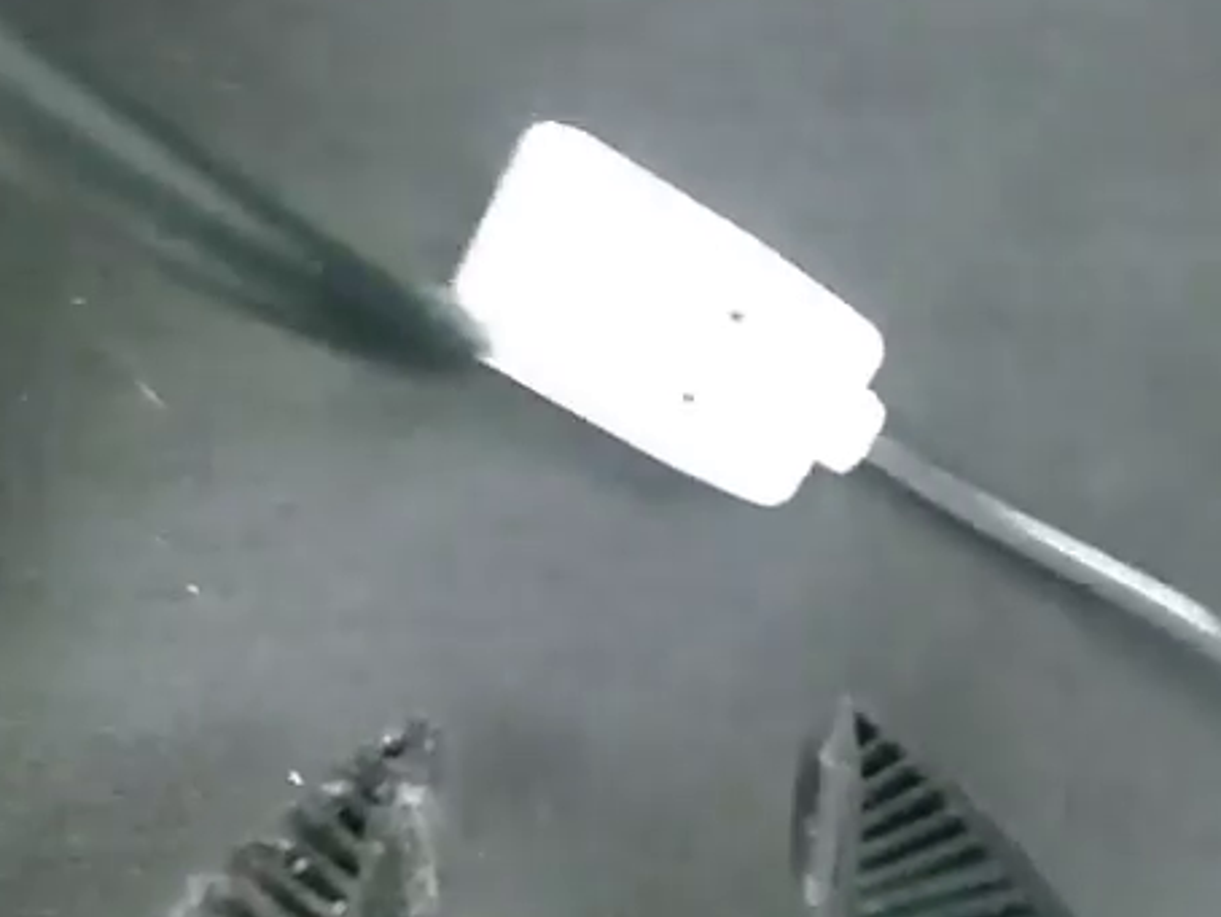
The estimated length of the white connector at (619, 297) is 62 mm.
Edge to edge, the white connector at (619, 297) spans 32 mm.
